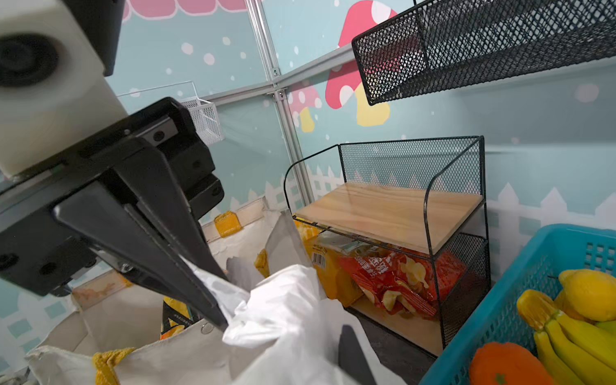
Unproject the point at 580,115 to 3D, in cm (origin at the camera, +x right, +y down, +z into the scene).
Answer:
(34.8, -9.2, 32.7)

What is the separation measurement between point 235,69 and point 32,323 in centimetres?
74.5

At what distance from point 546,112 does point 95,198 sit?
48.9 centimetres

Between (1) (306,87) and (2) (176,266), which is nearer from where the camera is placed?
(2) (176,266)

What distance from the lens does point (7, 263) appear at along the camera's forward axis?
0.12 meters

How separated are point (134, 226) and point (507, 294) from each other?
1.228 ft

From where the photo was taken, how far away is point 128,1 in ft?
2.21

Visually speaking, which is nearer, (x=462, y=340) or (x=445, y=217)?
(x=462, y=340)

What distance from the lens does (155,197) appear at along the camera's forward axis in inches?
4.89

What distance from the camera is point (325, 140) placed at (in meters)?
0.80

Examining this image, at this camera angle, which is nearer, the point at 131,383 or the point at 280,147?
the point at 131,383

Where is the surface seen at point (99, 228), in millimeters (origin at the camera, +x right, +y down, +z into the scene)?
(-83, 13, 116)

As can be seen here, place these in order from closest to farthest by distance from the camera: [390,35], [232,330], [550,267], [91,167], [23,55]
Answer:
[23,55], [232,330], [91,167], [390,35], [550,267]

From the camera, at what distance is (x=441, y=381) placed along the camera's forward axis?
0.25m

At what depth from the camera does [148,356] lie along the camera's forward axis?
24.5 centimetres

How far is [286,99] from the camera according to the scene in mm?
878

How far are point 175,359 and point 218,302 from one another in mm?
190

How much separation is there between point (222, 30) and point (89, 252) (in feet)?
2.60

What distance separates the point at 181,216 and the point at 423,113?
49.9cm

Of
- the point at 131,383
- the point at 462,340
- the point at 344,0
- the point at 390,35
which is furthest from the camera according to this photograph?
the point at 344,0

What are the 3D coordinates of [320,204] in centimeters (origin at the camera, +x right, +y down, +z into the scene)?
(2.6, 2.2, 54.6)

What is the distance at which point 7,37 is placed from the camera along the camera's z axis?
0.07 m

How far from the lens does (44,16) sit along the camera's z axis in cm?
6.9
